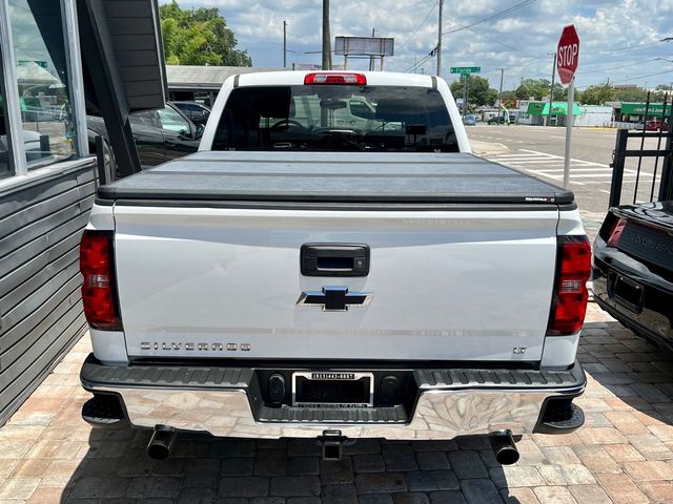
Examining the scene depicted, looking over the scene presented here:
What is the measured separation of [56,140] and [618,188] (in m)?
5.30

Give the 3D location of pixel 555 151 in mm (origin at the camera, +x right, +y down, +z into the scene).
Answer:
(9440, -4324, 25453)

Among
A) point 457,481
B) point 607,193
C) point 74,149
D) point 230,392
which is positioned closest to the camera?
point 230,392

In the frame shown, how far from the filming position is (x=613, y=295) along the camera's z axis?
430cm

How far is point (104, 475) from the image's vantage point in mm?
3086

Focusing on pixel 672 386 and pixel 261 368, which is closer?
pixel 261 368

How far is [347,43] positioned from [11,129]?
1836 inches

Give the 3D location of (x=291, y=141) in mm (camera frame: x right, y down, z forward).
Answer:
(-350, -868, 4625)

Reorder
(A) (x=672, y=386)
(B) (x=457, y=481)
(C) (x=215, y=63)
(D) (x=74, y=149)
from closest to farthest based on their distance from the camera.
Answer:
(B) (x=457, y=481), (A) (x=672, y=386), (D) (x=74, y=149), (C) (x=215, y=63)

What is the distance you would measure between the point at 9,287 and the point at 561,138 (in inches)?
1489

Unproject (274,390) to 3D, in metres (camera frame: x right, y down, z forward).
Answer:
(-0.26, 0.57, 2.45)

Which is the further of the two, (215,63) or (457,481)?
(215,63)

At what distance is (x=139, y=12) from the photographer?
6609mm

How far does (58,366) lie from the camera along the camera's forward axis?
432 centimetres

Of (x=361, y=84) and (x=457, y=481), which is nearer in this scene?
(x=457, y=481)

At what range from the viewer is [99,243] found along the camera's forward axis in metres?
2.29

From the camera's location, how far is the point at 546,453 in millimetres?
3361

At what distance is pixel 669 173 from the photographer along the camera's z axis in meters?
6.36

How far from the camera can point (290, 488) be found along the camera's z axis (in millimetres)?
3021

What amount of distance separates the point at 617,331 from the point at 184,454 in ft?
12.9

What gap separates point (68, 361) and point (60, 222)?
1044 mm

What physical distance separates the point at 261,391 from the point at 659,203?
3.75m

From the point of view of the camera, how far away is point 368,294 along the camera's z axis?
2322mm
